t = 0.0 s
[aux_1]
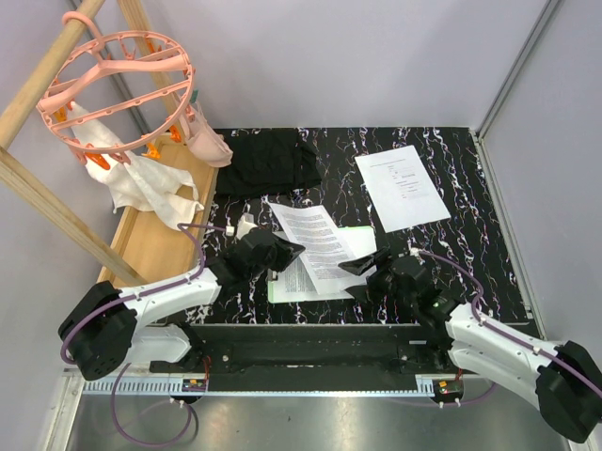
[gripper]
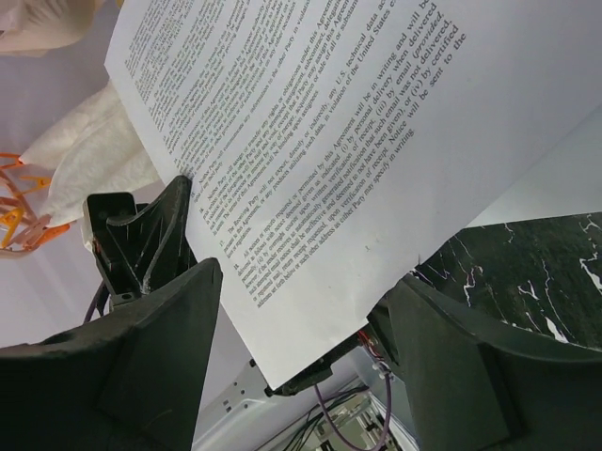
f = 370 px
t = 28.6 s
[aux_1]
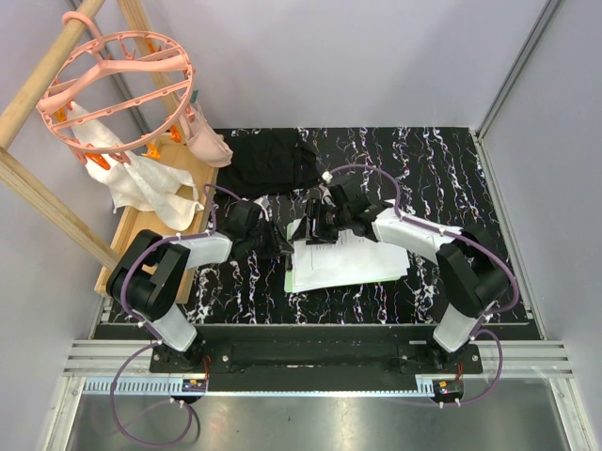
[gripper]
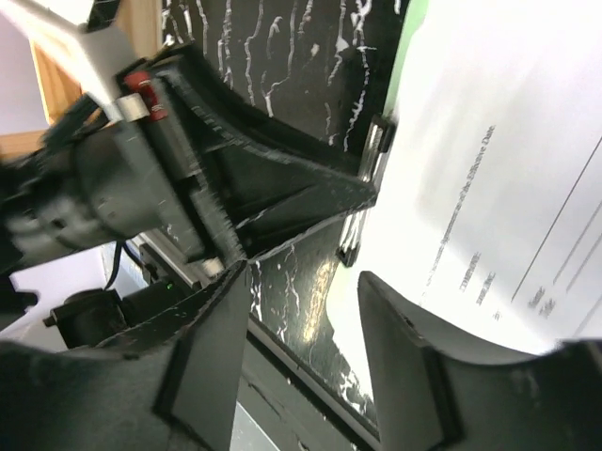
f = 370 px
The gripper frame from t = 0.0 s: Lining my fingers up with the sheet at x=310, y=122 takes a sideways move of 0.004 m right.
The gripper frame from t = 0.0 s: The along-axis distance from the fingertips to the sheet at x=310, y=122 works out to 0.068 m.
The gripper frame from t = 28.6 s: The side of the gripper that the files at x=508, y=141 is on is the right.
